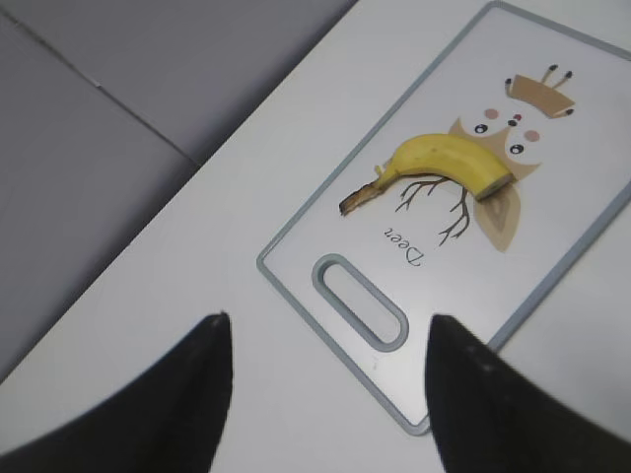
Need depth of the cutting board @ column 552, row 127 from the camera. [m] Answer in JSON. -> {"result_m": 0.433}
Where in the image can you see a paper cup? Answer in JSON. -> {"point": null}
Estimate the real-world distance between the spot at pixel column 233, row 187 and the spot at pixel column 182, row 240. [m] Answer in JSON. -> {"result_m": 0.086}
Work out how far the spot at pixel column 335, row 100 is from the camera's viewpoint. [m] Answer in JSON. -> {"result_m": 0.549}
